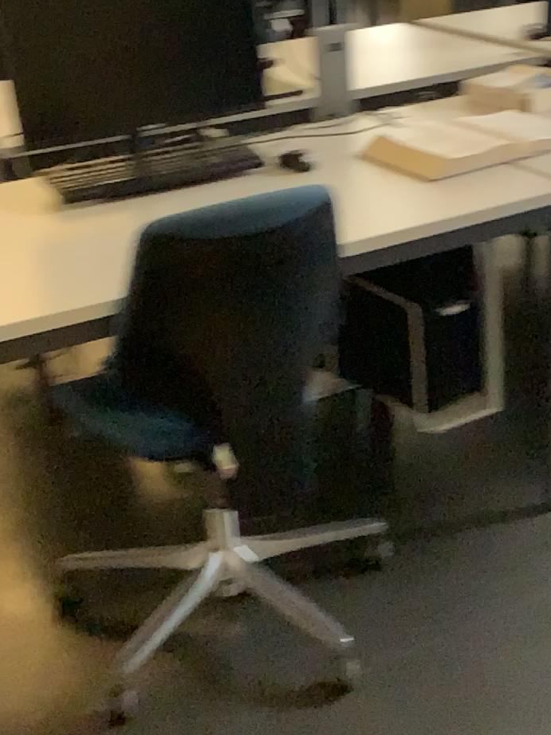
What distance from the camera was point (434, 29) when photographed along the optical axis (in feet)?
12.9

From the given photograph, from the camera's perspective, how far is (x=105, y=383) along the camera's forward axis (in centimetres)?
217

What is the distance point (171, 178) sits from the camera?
2.71 meters

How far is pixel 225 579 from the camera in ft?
7.98

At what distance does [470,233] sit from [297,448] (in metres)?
0.51

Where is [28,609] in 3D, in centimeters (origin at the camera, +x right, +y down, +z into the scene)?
(-49, 48, 258)

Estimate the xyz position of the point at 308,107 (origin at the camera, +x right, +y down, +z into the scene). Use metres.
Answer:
(0.08, -0.65, 3.16)

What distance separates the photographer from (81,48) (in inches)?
100

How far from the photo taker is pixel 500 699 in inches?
86.7

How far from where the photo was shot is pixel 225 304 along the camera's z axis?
2026 millimetres

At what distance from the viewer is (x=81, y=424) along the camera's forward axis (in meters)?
2.25

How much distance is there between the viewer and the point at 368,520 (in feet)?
8.36

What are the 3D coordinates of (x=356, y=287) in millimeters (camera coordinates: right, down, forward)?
(181, -179, 2829)
